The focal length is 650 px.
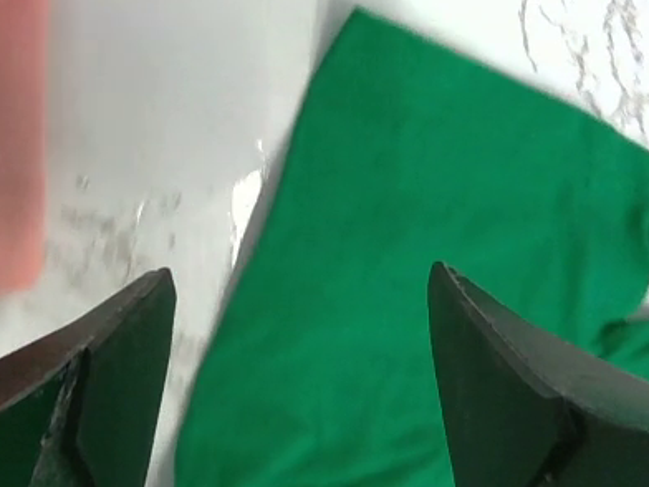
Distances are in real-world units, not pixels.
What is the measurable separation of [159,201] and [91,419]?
0.334 feet

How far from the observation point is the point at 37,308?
0.600 ft

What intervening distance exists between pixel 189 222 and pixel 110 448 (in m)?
0.098

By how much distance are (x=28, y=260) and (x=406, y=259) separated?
0.121m

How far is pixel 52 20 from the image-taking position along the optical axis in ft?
0.522

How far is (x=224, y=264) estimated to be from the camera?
0.202 metres

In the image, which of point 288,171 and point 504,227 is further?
point 504,227

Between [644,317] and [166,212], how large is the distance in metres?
0.220

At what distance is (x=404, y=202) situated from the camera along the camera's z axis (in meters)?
0.221

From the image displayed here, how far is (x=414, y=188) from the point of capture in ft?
0.723

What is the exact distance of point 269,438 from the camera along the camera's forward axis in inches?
8.95

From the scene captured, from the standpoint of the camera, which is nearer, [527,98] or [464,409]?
[464,409]

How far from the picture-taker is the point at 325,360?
227 millimetres

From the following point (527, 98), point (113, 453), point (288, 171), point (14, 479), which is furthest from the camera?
point (527, 98)

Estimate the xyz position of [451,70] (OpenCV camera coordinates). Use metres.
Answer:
(0.041, -0.057, 0.211)

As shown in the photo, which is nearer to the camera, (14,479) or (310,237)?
(14,479)

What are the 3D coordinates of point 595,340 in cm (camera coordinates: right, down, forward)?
(11.3, 4.0, 27.6)

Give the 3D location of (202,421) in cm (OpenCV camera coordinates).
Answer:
(-4.0, 5.9, 21.8)

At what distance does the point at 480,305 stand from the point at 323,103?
0.100 m

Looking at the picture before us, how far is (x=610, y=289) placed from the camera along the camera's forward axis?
27.1cm

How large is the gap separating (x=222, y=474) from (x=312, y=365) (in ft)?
0.158

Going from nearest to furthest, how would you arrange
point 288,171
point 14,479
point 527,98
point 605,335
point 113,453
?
point 14,479, point 113,453, point 288,171, point 527,98, point 605,335

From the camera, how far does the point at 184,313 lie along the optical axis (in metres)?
0.203
